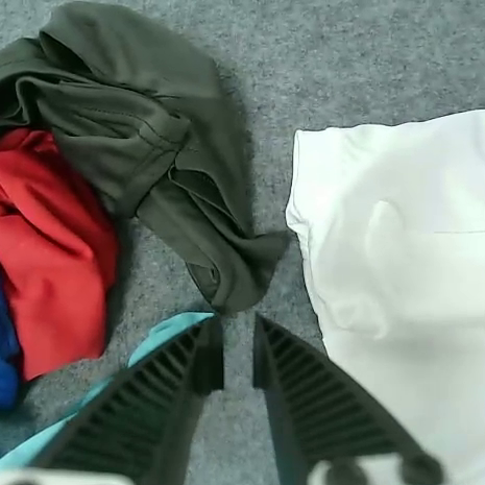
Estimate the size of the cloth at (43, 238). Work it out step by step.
Physical size: about 14.5 cm
Edge pixels: (4, 136), (89, 357)
Size in the image = sqrt((89 - 4)^2 + (357 - 136)^2) = 237 px
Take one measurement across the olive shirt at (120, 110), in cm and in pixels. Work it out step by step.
Physical size: about 18.5 cm
Edge pixels: (31, 39), (285, 241)
Size in the image = sqrt((285 - 31)^2 + (241 - 39)^2) = 325 px
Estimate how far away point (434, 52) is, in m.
0.318
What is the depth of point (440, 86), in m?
0.310
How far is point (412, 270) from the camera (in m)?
0.275
